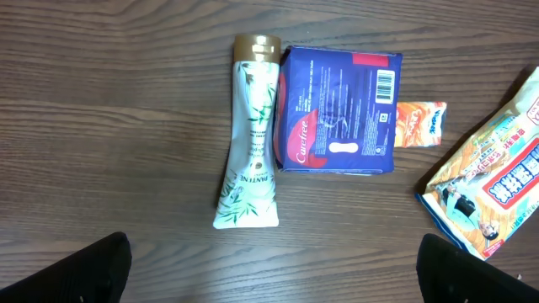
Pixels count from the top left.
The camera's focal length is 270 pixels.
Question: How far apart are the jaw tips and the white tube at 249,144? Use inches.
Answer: around 7.5 inches

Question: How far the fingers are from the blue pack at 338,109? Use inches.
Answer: around 7.8 inches

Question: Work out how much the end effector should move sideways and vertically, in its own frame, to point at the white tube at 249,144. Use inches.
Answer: left: 0.8 inches, down: 1.7 inches

